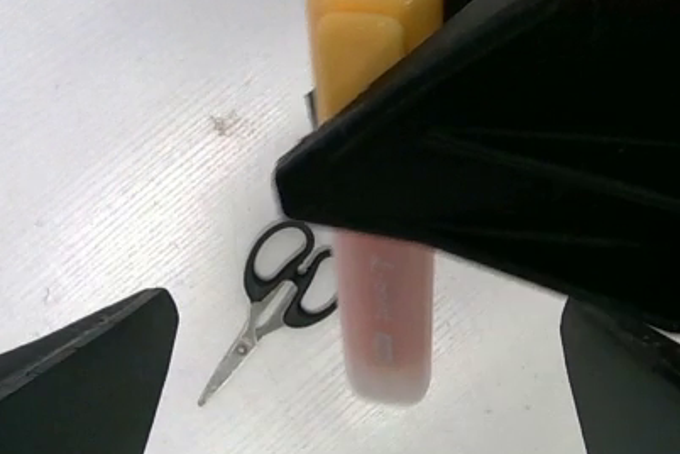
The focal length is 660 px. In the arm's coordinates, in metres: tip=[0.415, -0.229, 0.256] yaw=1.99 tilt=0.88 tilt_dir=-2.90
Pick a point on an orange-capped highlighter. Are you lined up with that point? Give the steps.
Orange-capped highlighter: pixel (374, 7)
Where the gripper would land if lowered vertically: (366, 304)
Gap right in the image ≈ -0.006 m
Gap up in the image ≈ 0.053 m
Image right, in the arm's axes = (cos(yaw), sin(yaw)) = (cos(1.99), sin(1.99)) = (-0.407, 0.913)
Image up, in the arm's axes = (-sin(yaw), cos(yaw)) = (-0.913, -0.407)
Move = gap right · image right + gap up · image up = -0.006 · (-0.407, 0.913) + 0.053 · (-0.913, -0.407) = (-0.046, -0.027) m
Goal = tip + move = (0.415, -0.229) + (-0.046, -0.027) = (0.369, -0.256) m
Distance to move = √((-0.046)² + (-0.027)²) = 0.053 m
Lined up (within 0.02 m)? 0.053 ≥ 0.02, so no
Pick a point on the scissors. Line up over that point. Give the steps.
Scissors: pixel (276, 295)
Where the gripper would land if lowered vertically: (366, 304)
Gap right in the image ≈ -0.012 m
Gap up in the image ≈ -0.025 m
Image right, in the arm's axes = (cos(yaw), sin(yaw)) = (cos(1.99), sin(1.99)) = (-0.407, 0.913)
Image up, in the arm's axes = (-sin(yaw), cos(yaw)) = (-0.913, -0.407)
Move = gap right · image right + gap up · image up = -0.012 · (-0.407, 0.913) + (-0.025) · (-0.913, -0.407) = (0.028, -0.001) m
Goal = tip + move = (0.415, -0.229) + (0.028, -0.001) = (0.443, -0.230) m
Distance to move = √(0.028² + (-0.001)²) = 0.028 m
Lined up to begin with (within 0.02 m)? 0.028 ≥ 0.02, so no
